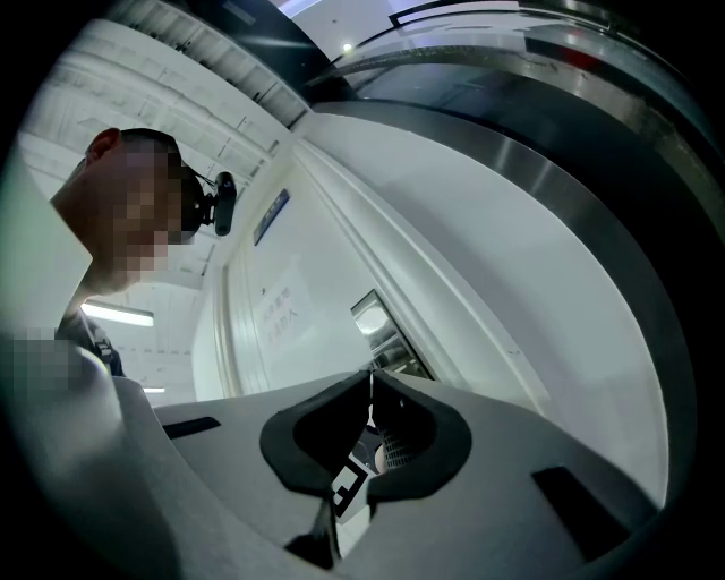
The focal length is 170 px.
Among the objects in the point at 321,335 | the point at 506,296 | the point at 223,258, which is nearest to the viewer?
the point at 506,296

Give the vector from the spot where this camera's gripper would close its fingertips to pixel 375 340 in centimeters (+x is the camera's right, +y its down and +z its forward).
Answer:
(2.5, 4.4, 20.0)

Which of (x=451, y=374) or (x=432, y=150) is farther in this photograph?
(x=432, y=150)

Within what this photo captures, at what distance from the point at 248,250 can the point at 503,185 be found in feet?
3.076

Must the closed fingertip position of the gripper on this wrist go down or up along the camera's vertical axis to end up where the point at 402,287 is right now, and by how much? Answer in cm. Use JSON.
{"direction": "up", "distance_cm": 5.4}

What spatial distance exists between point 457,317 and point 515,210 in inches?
7.55

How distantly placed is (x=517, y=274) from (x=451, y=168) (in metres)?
0.223

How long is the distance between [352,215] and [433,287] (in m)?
0.230

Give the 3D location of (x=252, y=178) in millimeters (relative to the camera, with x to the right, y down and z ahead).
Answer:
(-835, -805, 986)

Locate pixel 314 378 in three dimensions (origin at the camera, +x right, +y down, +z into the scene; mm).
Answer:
(-124, 219, 372)

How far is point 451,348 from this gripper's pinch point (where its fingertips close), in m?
0.165

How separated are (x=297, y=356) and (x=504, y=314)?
45.5 cm

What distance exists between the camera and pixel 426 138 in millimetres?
296

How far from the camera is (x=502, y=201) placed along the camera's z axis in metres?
0.208

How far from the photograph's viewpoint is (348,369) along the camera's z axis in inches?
12.98

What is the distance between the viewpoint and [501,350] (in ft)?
0.544

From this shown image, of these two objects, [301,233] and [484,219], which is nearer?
[484,219]

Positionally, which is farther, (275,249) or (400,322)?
(275,249)

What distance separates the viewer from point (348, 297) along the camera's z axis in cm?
36.3

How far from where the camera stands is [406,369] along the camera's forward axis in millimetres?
264

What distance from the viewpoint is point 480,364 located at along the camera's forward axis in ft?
0.598

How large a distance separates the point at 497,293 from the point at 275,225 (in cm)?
72.6

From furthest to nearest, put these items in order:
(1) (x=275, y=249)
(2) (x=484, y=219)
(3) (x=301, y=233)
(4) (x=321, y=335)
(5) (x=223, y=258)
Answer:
1. (5) (x=223, y=258)
2. (1) (x=275, y=249)
3. (3) (x=301, y=233)
4. (4) (x=321, y=335)
5. (2) (x=484, y=219)

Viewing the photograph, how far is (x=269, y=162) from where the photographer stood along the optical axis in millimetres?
885

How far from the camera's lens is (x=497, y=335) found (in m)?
0.170

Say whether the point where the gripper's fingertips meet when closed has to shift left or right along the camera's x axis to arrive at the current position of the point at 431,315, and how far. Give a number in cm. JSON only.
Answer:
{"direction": "right", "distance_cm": 10.0}

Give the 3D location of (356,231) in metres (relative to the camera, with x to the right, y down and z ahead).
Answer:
(-0.020, -0.116, 0.342)
